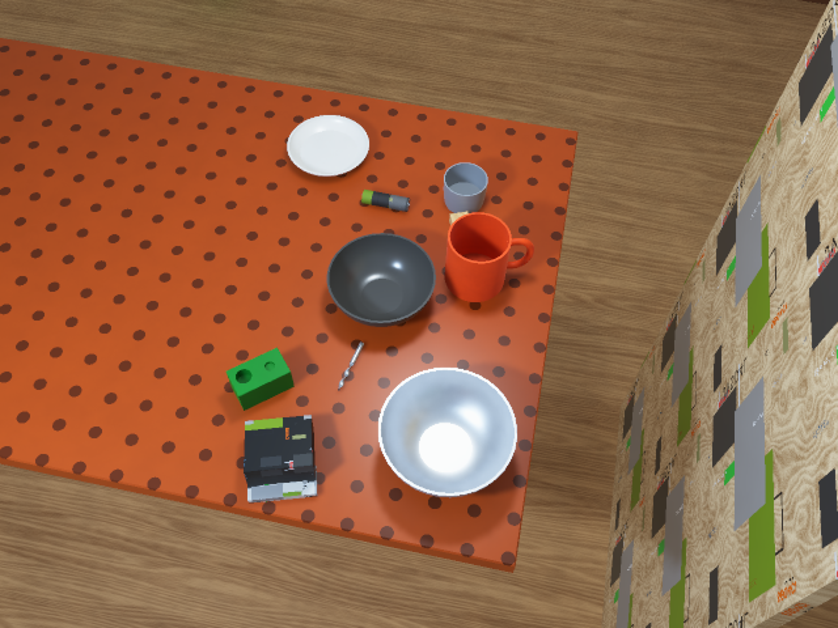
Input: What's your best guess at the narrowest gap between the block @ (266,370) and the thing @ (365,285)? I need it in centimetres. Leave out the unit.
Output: 9.6
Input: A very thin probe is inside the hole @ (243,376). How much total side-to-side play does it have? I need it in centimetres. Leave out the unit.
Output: 2.0
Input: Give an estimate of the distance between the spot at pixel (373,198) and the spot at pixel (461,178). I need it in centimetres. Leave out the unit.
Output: 13.9
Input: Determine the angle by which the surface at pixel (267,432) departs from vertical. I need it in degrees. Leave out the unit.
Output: 80
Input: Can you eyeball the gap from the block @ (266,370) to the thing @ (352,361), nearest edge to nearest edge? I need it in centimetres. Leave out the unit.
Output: 5.7
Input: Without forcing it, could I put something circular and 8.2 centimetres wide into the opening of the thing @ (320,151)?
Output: Yes.
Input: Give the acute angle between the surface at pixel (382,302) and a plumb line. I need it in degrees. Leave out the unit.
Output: 90
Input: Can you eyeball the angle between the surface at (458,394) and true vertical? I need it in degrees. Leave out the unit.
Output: 37
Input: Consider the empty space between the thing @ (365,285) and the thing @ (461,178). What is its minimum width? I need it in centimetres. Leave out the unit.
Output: 10.9
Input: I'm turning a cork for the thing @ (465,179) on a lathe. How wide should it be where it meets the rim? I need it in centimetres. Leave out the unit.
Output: 6.1
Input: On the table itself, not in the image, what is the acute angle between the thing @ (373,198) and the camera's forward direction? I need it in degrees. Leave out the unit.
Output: 78
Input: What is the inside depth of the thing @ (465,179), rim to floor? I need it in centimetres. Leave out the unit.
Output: 4.0
